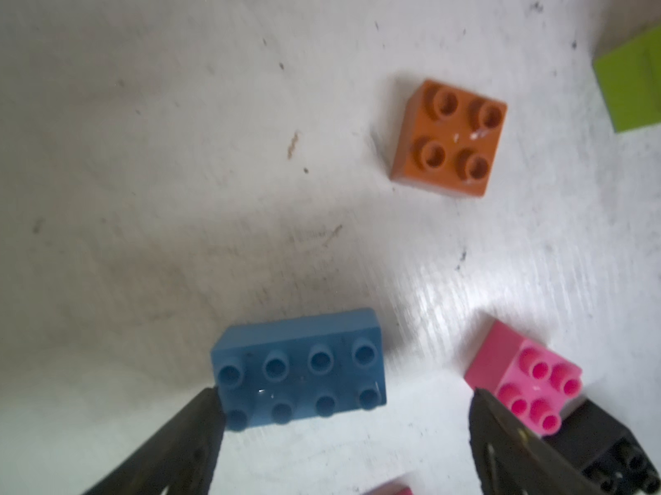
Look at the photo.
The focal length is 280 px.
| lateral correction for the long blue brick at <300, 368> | left |
